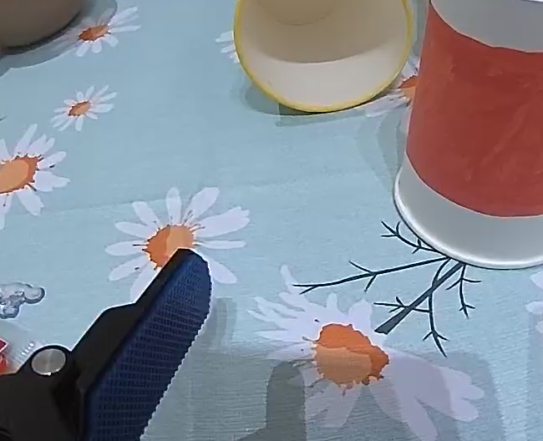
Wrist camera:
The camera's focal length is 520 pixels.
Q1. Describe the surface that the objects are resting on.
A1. A light blue daisy-print tablecloth

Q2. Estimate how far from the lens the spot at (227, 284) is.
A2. 0.173 metres

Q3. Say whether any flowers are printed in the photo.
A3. Yes

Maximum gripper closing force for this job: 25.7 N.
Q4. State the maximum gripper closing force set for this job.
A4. 25.7 N

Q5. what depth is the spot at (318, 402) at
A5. 0.140 metres

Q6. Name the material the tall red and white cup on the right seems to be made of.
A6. Enameled or painted metal

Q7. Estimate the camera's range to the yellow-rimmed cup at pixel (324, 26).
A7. 0.224 metres

